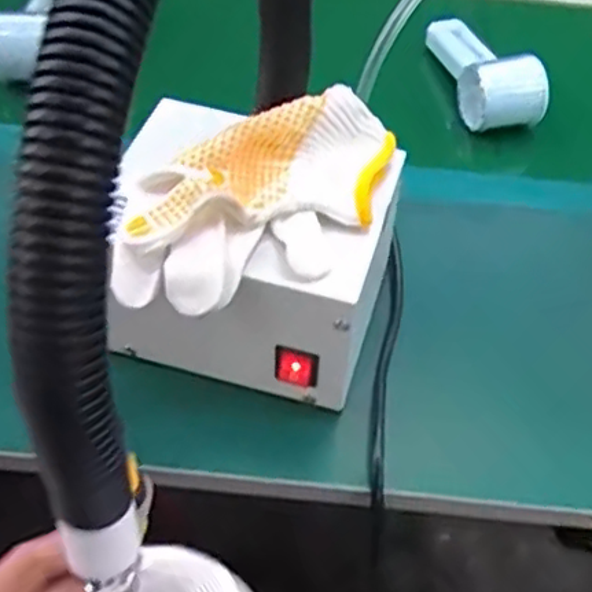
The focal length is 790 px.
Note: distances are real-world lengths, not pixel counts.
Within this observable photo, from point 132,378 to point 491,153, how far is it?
0.40 m

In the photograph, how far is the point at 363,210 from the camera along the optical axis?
429 mm

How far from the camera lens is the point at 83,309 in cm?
22.4

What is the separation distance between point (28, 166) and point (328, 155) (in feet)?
0.81

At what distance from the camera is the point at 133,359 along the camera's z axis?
492 mm

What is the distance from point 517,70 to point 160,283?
1.342ft

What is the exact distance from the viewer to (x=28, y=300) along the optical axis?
22.3 centimetres

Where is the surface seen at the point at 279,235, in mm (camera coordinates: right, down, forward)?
(-9, -32, 419)

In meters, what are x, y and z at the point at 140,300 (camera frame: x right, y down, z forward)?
(-0.080, 0.002, 0.411)

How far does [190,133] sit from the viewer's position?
19.04 inches

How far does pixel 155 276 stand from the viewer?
1.344 ft

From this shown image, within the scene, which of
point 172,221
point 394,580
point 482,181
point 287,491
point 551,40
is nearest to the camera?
point 172,221

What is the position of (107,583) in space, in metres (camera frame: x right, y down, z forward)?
(-0.070, 0.107, 0.295)

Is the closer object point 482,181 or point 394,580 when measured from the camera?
point 482,181

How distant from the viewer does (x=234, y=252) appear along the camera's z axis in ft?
1.34

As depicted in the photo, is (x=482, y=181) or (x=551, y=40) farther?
(x=551, y=40)

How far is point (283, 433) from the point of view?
0.48 metres

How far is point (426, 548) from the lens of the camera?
1.06 m

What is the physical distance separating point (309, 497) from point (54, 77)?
300 millimetres

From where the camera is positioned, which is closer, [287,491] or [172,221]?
[172,221]

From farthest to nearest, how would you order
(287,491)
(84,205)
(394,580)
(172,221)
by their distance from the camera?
(394,580) → (287,491) → (172,221) → (84,205)

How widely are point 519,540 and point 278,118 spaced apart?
829 millimetres
